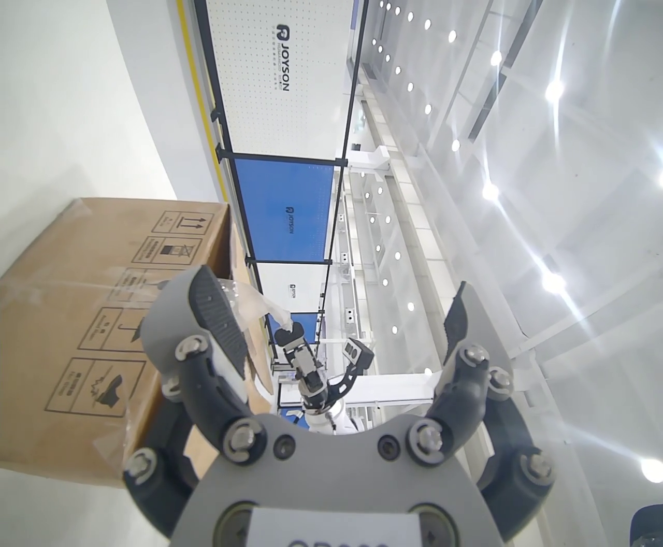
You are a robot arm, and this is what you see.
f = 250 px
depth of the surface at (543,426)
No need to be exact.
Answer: approximately 179 in
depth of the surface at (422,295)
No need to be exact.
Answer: approximately 268 in
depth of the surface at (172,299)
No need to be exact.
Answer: approximately 3 in
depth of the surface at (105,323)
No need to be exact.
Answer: approximately 6 in
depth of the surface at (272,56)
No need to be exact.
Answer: approximately 65 in
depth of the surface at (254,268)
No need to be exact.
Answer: approximately 131 in
